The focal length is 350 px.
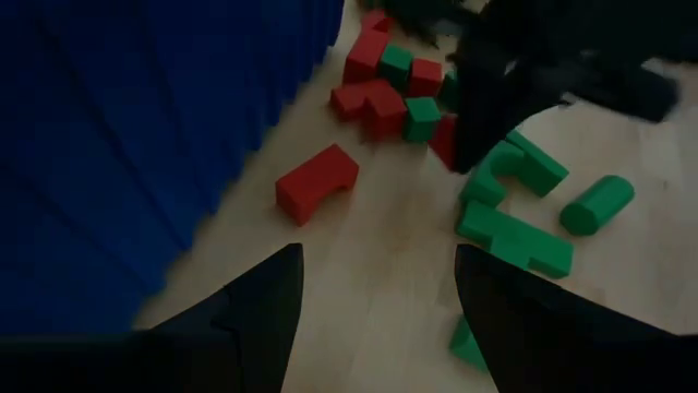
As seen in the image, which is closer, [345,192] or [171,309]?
[171,309]

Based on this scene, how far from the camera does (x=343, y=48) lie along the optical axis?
395 millimetres

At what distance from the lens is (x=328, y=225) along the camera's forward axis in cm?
27.5

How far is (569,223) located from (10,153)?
352 millimetres

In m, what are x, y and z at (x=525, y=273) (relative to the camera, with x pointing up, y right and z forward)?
(-0.018, 0.042, 0.085)

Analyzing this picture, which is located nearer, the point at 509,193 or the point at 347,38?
the point at 509,193

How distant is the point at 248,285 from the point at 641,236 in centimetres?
36.9

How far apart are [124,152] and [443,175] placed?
24.9 cm

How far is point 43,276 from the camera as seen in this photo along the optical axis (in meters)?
0.127

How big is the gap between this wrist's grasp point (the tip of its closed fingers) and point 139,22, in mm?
117

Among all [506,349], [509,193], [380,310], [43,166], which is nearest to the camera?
[506,349]

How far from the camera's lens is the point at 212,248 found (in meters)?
0.252

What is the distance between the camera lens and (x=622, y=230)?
0.314 meters

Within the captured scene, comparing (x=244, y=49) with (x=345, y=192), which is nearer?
(x=244, y=49)

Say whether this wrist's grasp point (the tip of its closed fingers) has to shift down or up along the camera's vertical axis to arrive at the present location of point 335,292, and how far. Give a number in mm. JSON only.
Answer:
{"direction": "down", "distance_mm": 46}

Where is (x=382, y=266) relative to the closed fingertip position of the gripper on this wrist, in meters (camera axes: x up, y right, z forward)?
(-0.031, 0.013, 0.154)

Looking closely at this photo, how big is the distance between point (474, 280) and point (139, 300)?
0.626 ft

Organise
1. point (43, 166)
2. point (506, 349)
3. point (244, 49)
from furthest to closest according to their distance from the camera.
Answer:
point (244, 49) > point (43, 166) > point (506, 349)

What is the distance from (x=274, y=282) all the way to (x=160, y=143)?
11.7 centimetres

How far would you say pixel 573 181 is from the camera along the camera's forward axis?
0.337m

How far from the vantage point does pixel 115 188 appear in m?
0.143

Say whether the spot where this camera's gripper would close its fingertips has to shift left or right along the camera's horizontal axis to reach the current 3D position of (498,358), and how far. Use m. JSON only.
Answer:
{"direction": "right", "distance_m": 0.025}

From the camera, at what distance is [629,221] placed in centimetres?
32.1

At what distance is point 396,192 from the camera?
30.1cm

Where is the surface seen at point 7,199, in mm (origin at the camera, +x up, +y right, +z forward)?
(0, -101, 103)

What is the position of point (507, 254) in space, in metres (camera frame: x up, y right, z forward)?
(-0.040, 0.113, 0.255)

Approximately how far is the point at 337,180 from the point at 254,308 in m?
0.202
